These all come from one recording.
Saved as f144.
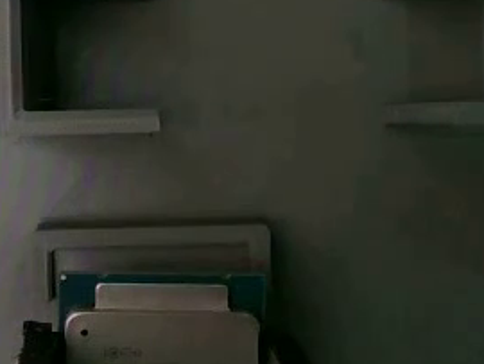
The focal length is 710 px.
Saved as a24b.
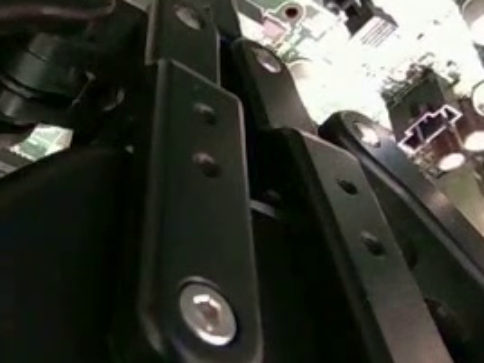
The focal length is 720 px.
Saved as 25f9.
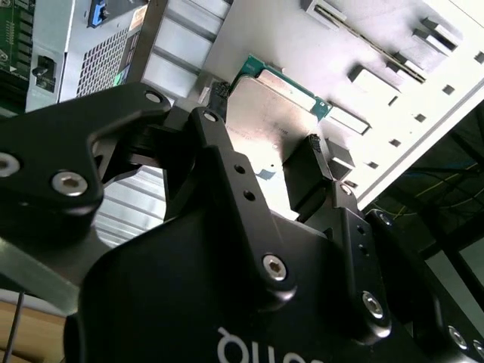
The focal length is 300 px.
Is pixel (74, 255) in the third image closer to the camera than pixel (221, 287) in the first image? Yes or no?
Yes

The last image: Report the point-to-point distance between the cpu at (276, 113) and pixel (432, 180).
153.7 cm

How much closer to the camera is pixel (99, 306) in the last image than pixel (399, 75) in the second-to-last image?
12.6 cm

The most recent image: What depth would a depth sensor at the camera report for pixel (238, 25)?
29.5 cm

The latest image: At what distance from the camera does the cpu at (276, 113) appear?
14.4 cm

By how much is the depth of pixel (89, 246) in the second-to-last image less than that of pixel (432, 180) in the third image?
131.9 cm

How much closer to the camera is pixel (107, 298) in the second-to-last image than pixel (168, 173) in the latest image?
3.8 cm

